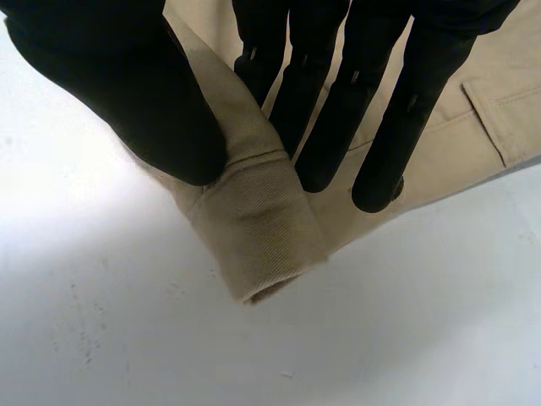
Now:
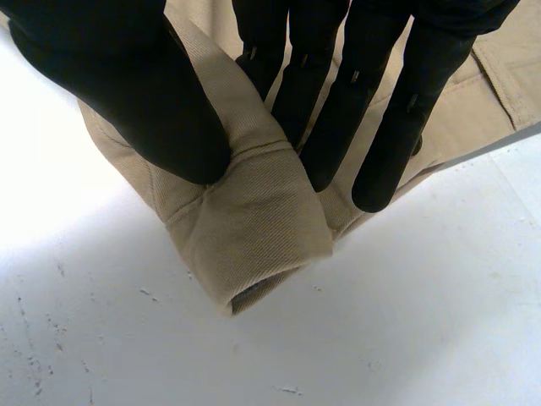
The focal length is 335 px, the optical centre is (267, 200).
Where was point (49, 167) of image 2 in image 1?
[95, 174]
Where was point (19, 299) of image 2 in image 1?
[73, 285]
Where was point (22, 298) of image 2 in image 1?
[75, 285]
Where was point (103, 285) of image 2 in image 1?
[139, 277]
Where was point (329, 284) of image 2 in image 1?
[332, 286]
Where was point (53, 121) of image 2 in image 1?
[98, 134]
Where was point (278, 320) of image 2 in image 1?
[286, 315]
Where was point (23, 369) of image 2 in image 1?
[76, 342]
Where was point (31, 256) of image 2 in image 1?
[81, 250]
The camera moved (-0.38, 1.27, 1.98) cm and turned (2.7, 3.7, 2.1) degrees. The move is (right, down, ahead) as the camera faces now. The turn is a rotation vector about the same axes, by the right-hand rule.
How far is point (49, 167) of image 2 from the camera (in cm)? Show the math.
In image 1: (95, 174)
Lens distortion: small
Corrected for the turn = (95, 174) rotated by (-2.7, -3.7, -2.1) degrees = (67, 196)
Parallax in y = 196 − 167 = 29 px
Pixels from centre = 196 − 200 = -4 px
Depth = (focal length × move down − pixels from centre × move ahead) / parallax = (335 × 1.27 − (-4) × 1.98) / 29 = (425.45 − (-7.92)) / 29 = 433.37 / 29 = 14.9 cm
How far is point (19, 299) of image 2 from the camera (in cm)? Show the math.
In image 1: (73, 285)
Lens distortion: small
Corrected for the turn = (73, 285) rotated by (-2.7, -3.7, -2.1) degrees = (44, 314)
Parallax in x = 44 − 19 = 25 px
Pixels from centre = 44 − 267 = -223 px
Depth = (focal length × move right − pixels from centre × move ahead) / parallax = (335 × (-0.38) − (-223) × 1.98) / 25 = (-127.3 − (-441.54)) / 25 = 314.24 / 25 = 12.6 cm
